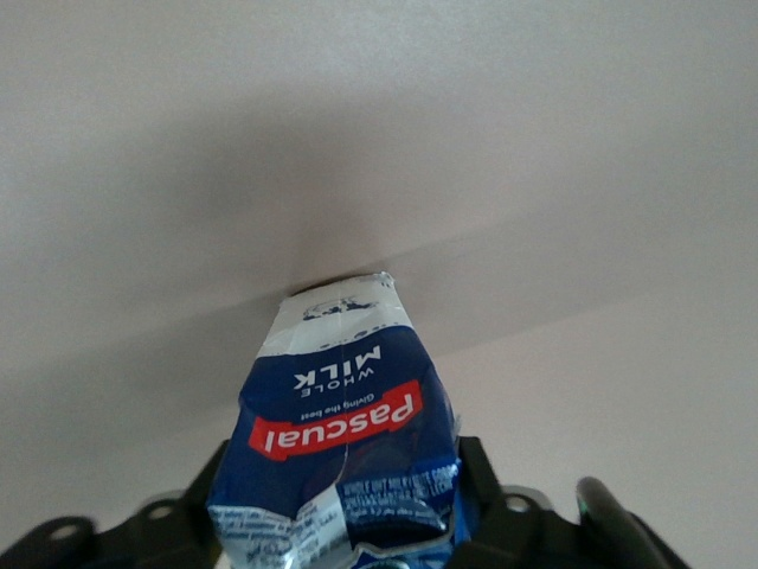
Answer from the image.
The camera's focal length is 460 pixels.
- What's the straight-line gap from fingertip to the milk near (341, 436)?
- Something like 3.8 cm.
